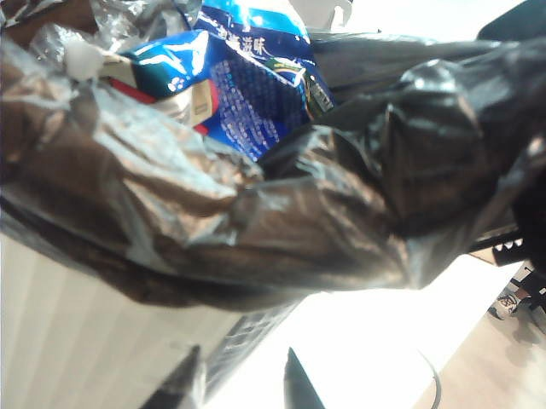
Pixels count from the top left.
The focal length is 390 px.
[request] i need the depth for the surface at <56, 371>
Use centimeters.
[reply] Around 16.3 centimeters.
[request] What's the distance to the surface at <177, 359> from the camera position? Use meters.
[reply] Around 0.163 meters.
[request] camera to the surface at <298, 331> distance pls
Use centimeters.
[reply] Around 46.0 centimeters.
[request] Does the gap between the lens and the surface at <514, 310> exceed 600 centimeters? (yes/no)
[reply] No.
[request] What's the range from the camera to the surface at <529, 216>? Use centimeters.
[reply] Around 13.8 centimeters.
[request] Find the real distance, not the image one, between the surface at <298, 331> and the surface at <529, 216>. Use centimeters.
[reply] Around 36.0 centimeters.
